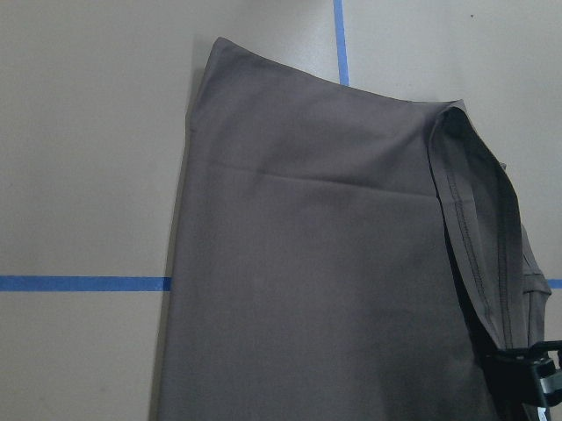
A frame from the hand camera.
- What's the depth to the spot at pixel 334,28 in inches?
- 16.2 in.
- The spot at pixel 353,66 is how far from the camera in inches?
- 16.0 in.
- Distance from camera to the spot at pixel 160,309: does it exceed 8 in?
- Yes.
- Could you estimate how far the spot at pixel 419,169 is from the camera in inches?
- 15.7 in.
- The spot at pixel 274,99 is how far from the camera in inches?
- 14.3 in.
